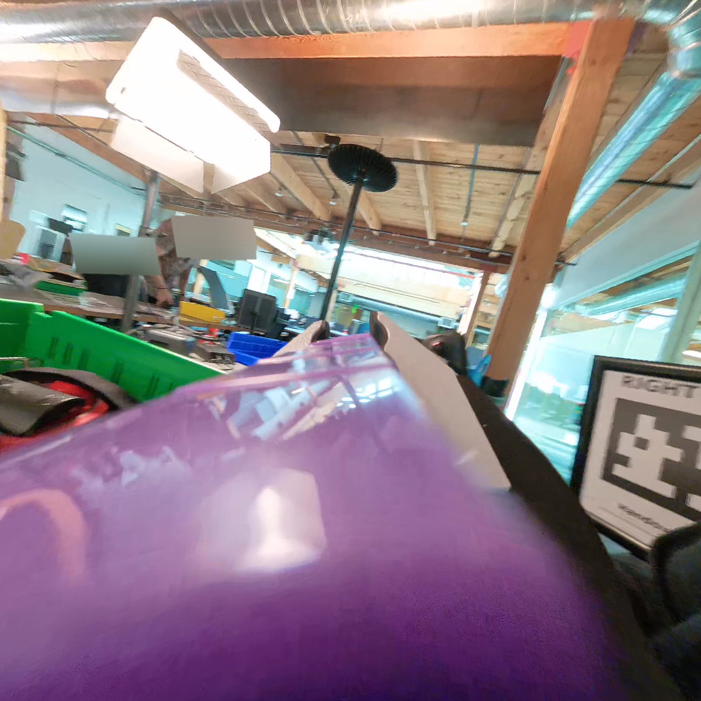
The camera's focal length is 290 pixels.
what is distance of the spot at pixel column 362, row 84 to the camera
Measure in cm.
210.4 cm.
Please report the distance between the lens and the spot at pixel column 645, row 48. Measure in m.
1.515 m.
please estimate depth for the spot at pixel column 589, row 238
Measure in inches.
163.8 in.
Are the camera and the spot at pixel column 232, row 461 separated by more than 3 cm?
Yep.
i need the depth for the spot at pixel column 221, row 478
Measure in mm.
66 mm.
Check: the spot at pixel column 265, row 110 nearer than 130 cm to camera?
Yep.
